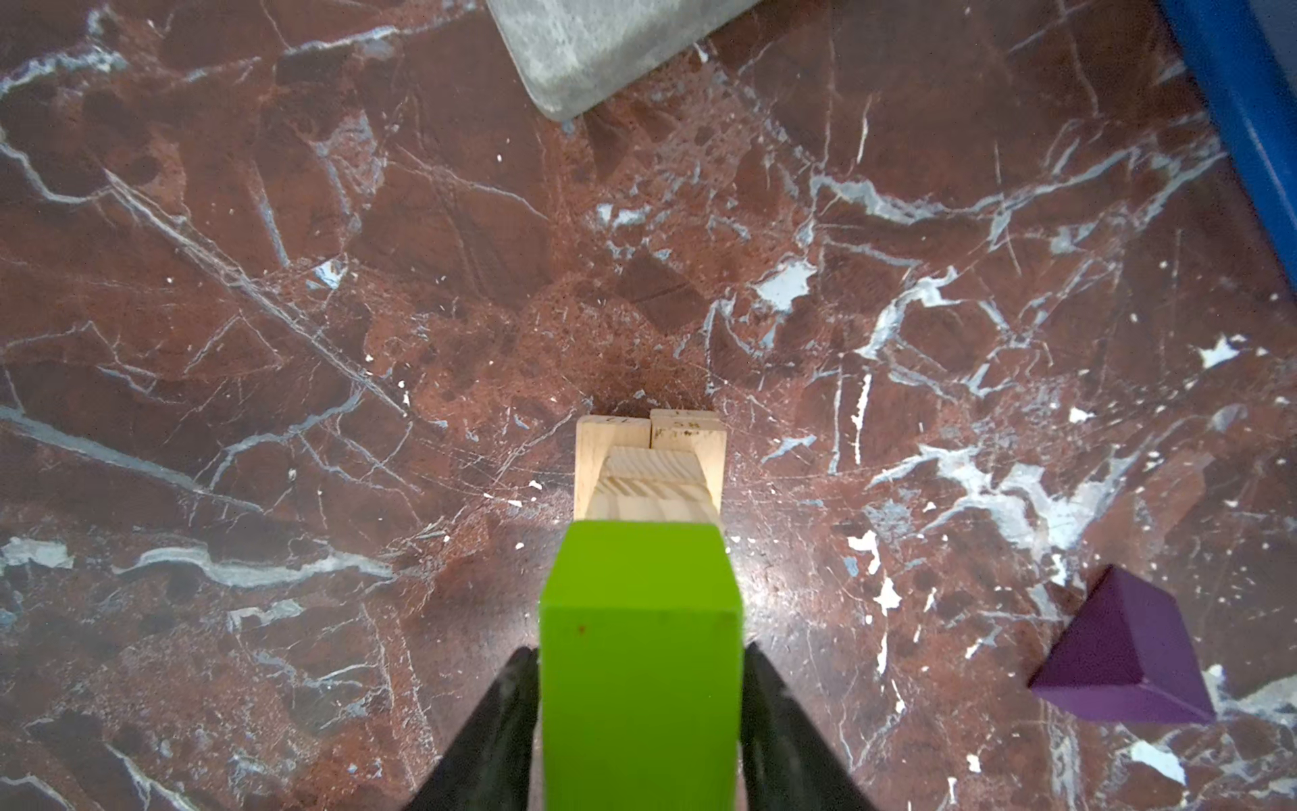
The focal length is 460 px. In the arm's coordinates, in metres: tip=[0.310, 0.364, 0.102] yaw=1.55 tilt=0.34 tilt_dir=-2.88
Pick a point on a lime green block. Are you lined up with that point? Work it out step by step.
Lime green block: pixel (640, 718)
Spot straight below the gripper: (625, 669)
Offset right in the image ~ 0.005 m
Offset up in the image ~ 0.012 m (measured in the arm's xy plane; from this camera angle, the point appears below the landing spot)
Image right, in the arm's axes = (cos(yaw), sin(yaw)) = (cos(1.55), sin(1.55)) = (0.021, 1.000)
Image up, in the arm's axes = (-sin(yaw), cos(yaw)) = (-1.000, 0.021)
Move = offset right * image right + offset up * image up = 0.005 * (0.021, 1.000) + 0.012 * (-1.000, 0.021) = (-0.012, 0.005) m
Goal = tip + move = (0.310, 0.364) + (-0.012, 0.005) = (0.298, 0.369) m
Length of the move = sqrt((-0.012)**2 + 0.005**2) = 0.013 m
Lined up (within 0.02 m)? 0.013 < 0.02, so yes
